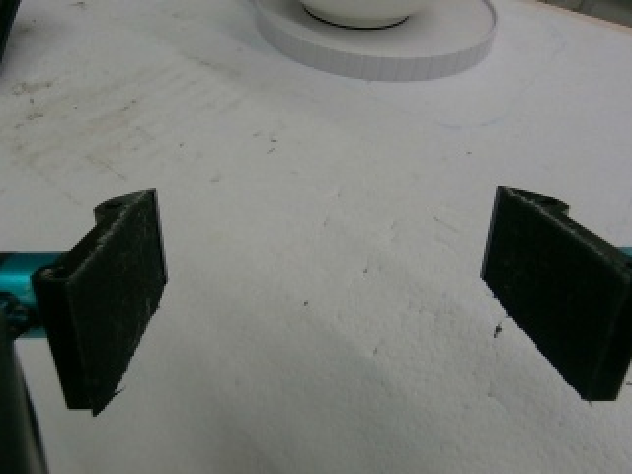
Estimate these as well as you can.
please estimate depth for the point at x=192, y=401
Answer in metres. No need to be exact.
0.13 m

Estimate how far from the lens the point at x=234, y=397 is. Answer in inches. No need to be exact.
5 in

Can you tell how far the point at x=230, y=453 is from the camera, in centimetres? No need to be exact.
12 cm

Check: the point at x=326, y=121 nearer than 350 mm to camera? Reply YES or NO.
YES

